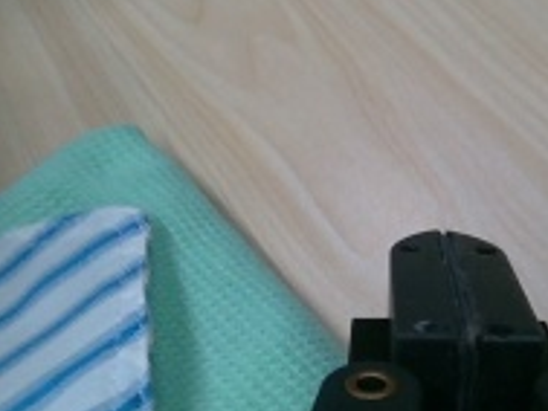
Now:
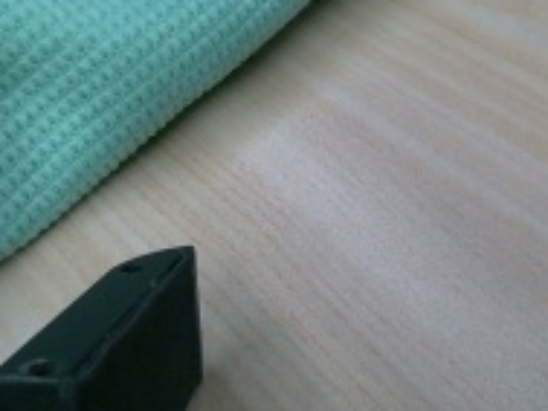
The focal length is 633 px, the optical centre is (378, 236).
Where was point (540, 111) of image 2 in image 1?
out of view
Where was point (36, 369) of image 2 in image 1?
on the gripper
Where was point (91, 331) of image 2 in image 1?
on the gripper
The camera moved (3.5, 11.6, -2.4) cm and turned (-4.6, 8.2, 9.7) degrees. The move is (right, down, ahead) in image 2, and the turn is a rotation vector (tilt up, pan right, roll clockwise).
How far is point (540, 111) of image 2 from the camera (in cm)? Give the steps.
Same point in image 1: out of view, so can't triangulate
Depth ~ 13.0 cm
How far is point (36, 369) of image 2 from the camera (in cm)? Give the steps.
Same point in image 1: it moves with the camera, so can't triangulate
Depth ~ 5.9 cm
